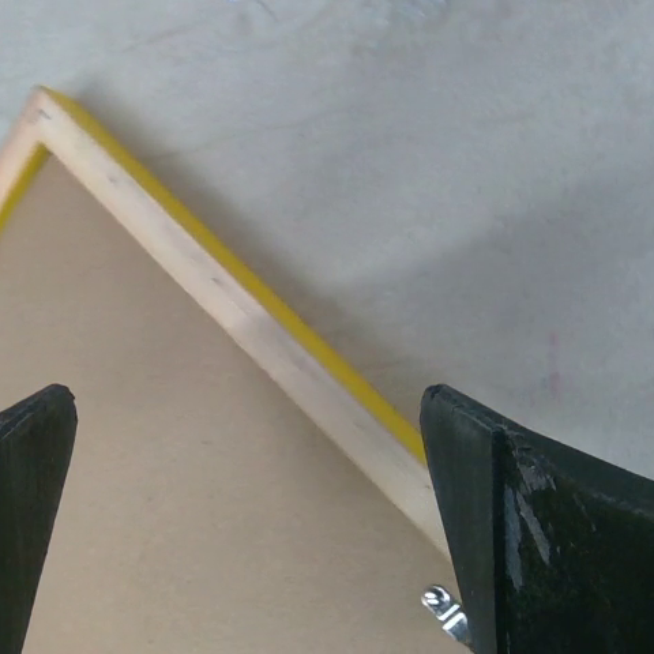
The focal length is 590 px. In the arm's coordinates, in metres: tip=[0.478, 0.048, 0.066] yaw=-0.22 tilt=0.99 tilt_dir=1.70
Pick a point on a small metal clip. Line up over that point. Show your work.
Small metal clip: at (440, 602)
Spot straight below the gripper: (304, 386)
Gap right in the image ≈ 0.037 m
Gap up in the image ≈ -0.065 m
Image right, in the arm's axes = (cos(yaw), sin(yaw)) = (cos(-0.22), sin(-0.22)) = (0.976, -0.218)
Image up, in the arm's axes = (-sin(yaw), cos(yaw)) = (0.218, 0.976)
Move = gap right × image right + gap up × image up = 0.037 × (0.976, -0.218) + (-0.065) × (0.218, 0.976) = (0.022, -0.072) m
Target = tip + move = (0.478, 0.048) + (0.022, -0.072) = (0.500, -0.024) m
Length of the move = √(0.022² + (-0.072)²) = 0.075 m
Lined up already (within 0.02 m)? 0.075 ≥ 0.02, so no
